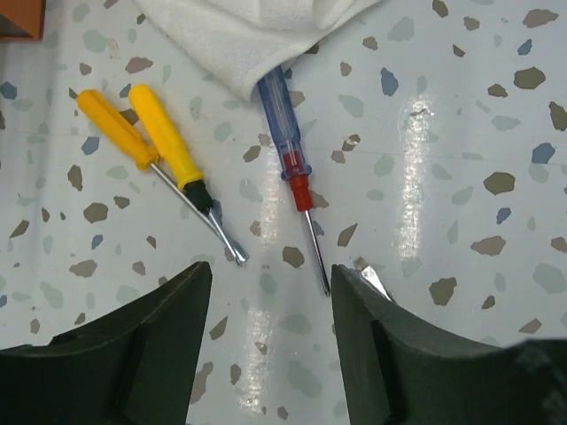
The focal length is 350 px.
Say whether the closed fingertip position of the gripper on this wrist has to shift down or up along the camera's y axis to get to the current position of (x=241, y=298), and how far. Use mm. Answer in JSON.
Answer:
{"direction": "down", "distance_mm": 31}

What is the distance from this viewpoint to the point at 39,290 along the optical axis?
0.809 ft

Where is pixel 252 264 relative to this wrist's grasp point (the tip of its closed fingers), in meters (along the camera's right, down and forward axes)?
(-0.016, 0.008, 0.083)

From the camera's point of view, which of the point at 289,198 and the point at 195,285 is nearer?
the point at 195,285

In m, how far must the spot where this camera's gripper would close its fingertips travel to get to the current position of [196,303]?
0.035

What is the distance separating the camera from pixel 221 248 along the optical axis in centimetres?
23.5

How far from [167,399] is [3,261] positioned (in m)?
0.235

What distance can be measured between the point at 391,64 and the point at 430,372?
0.224 m

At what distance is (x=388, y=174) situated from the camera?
226 millimetres

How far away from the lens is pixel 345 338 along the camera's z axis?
0.373 feet

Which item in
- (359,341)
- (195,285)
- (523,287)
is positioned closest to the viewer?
(359,341)

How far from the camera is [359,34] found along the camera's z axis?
0.767 feet

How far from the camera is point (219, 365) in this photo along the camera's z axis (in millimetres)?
229

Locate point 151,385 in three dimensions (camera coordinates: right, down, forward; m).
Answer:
(-0.034, 0.042, 0.084)

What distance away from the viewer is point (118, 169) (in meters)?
0.246

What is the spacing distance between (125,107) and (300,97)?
128mm

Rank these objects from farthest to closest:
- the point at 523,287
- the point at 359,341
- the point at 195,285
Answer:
the point at 523,287
the point at 195,285
the point at 359,341

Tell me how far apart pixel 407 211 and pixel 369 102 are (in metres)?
0.077

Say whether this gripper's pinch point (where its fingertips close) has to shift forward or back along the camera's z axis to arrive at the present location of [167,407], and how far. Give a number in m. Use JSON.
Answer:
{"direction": "back", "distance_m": 0.053}

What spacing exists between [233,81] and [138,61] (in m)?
0.083

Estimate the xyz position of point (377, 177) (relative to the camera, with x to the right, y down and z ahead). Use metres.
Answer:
(0.058, -0.025, 0.227)

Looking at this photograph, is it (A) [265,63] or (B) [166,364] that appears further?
(A) [265,63]

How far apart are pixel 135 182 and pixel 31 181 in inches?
3.25

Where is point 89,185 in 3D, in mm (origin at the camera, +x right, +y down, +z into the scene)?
(-144, -22, 248)

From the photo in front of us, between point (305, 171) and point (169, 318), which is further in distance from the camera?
point (305, 171)

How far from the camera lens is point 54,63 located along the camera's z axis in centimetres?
25.7

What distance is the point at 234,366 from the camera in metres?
0.228
